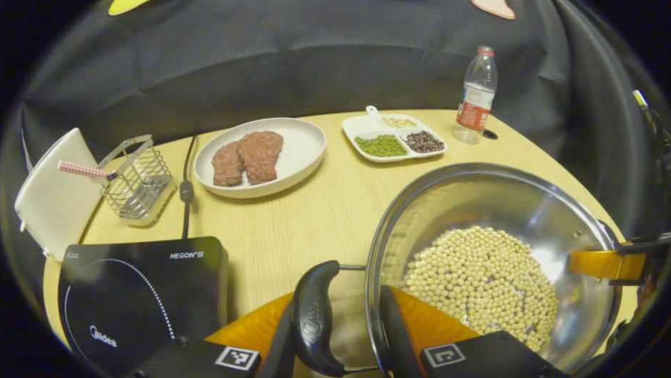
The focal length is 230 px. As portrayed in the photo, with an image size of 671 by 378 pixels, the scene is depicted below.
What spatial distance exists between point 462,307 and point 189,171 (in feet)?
1.495

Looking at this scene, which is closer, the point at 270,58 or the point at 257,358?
the point at 257,358

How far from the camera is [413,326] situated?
0.292 ft

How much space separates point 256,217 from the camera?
27.3cm

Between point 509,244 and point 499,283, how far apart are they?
6.1 centimetres

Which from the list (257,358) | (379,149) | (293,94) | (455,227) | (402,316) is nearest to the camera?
(257,358)

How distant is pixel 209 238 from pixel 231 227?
3.13 inches

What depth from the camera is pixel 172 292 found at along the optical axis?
136mm

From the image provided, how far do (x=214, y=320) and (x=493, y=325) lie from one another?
0.235m

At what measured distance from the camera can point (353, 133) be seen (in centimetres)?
39.7

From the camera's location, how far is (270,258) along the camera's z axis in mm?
227

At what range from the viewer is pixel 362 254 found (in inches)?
8.99

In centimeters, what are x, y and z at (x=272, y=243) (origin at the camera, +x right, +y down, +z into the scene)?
(-7.0, 6.8, 24.3)

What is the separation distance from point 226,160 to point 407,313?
35.6 centimetres

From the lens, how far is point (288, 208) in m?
0.285

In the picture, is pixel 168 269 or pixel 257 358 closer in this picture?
pixel 257 358

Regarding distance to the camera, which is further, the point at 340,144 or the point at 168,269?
the point at 340,144

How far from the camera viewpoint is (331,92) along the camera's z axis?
479 mm

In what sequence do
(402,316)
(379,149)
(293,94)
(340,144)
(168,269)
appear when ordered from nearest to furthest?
(402,316) → (168,269) → (379,149) → (340,144) → (293,94)

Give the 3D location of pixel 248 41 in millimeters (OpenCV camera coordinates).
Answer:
(-178, -342, 350)

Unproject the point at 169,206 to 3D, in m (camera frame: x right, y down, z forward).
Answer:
(-0.262, 0.029, 0.290)

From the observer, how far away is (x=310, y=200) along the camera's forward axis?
0.965ft

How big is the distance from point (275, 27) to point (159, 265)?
19.23 inches
